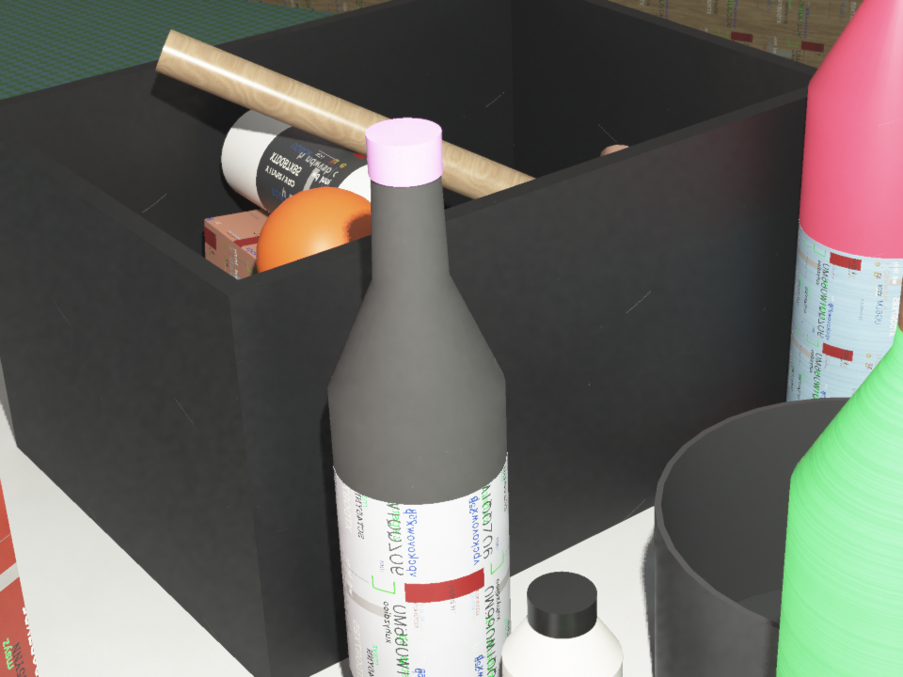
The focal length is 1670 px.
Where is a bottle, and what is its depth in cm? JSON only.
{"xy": [419, 441], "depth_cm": 68.3}
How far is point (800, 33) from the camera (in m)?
3.67
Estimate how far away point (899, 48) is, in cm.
83.8
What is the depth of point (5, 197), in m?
0.91
